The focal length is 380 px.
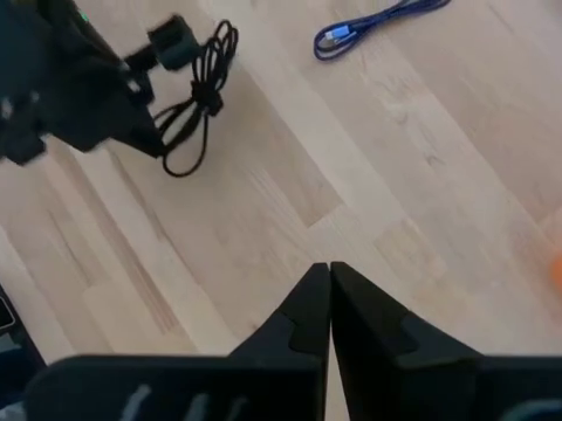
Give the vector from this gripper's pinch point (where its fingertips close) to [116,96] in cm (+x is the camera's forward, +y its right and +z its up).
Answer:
(15.2, -12.6, 9.7)

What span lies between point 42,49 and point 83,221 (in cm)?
29.8

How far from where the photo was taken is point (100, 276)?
46.4 cm

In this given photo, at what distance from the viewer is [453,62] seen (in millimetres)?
382

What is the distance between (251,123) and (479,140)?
0.789 feet

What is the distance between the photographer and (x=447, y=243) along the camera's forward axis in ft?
1.25

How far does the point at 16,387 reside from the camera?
489mm

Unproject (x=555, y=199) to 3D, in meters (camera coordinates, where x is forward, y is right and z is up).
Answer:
(0.359, 0.267, 0.011)

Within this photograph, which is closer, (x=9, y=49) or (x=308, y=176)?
(x=9, y=49)

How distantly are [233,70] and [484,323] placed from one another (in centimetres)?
37.9

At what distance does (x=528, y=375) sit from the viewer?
34mm

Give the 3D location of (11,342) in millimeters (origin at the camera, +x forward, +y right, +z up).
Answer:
(478, -339, -166)

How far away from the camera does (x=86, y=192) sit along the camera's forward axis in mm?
469

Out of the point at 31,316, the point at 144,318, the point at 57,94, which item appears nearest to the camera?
the point at 57,94

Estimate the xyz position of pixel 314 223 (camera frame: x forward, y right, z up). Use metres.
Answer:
(0.410, 0.036, -0.015)

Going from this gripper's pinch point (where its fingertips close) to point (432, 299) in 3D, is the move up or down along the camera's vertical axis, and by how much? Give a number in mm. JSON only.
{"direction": "down", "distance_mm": 73}

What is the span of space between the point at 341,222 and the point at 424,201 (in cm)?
8.8

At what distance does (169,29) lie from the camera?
0.972 feet

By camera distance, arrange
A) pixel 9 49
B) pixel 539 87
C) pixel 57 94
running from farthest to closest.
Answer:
pixel 539 87 > pixel 57 94 > pixel 9 49

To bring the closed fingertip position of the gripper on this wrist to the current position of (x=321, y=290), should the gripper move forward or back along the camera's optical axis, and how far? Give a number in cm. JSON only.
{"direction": "back", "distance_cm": 2.6}

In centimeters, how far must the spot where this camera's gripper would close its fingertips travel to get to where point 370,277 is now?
30.3

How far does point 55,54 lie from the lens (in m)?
0.23

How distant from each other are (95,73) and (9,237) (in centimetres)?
35.4

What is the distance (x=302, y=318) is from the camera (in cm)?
6.9

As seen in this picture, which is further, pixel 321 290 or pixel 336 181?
pixel 336 181

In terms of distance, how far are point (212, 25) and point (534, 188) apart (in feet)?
1.27
